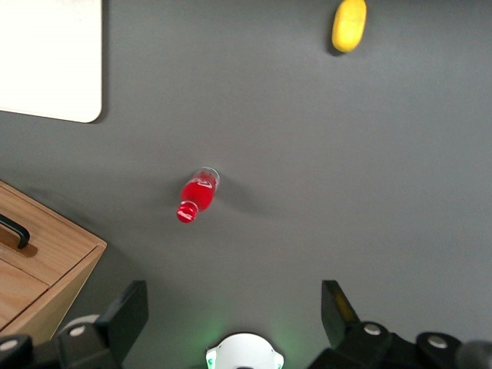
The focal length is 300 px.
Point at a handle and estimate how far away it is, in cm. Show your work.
Location: (9, 223)
Edges: (6, 217), (26, 244)
Size in pixels = √((26 - 6)² + (244 - 217)²) = 34 px
Physical size ≈ 5.7 cm
Depth = focal length · physical size / size in pixels = 300 · 5.7 / 34 = 50.3 cm
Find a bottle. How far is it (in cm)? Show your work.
Location: (198, 191)
Edges: (183, 188), (211, 202)
Size in pixels = √((211 - 183)² + (202 - 188)²) = 31 px
Physical size ≈ 5.1 cm
Depth = focal length · physical size / size in pixels = 300 · 5.1 / 31 = 49.4 cm
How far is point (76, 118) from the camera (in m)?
0.571
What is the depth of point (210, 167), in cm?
60.4
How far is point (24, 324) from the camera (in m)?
0.409
